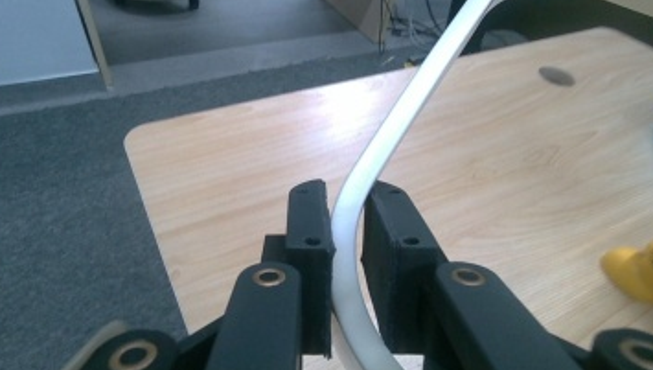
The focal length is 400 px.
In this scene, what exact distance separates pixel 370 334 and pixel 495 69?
0.54 metres

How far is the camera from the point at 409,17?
1887mm

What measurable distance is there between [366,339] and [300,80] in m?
1.47

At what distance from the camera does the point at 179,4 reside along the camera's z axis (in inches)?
69.34

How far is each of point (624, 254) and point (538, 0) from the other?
147.9cm

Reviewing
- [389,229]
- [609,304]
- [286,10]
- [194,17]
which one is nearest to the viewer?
[389,229]

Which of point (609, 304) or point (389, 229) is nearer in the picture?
point (389, 229)

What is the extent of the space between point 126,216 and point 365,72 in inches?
40.33

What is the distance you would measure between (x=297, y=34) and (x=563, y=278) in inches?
62.96

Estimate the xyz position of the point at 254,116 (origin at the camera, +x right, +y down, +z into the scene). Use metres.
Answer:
(-0.074, -0.069, 0.406)

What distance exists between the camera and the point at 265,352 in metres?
0.05

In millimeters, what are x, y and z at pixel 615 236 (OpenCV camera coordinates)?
(254, 46, 364)

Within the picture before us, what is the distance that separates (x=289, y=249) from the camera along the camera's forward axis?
0.08 metres

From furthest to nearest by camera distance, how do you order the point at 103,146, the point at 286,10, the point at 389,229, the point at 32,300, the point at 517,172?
1. the point at 286,10
2. the point at 103,146
3. the point at 32,300
4. the point at 517,172
5. the point at 389,229

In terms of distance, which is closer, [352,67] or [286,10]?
[352,67]

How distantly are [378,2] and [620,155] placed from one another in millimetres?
1394

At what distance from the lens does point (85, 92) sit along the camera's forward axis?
1280mm

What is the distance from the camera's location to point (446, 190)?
372 mm

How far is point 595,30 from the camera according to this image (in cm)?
68.5

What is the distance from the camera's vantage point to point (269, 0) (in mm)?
1898

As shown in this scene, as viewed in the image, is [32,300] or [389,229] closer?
[389,229]

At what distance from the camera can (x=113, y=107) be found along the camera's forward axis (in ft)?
4.09

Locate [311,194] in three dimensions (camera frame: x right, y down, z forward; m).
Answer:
(-0.004, 0.002, 0.103)
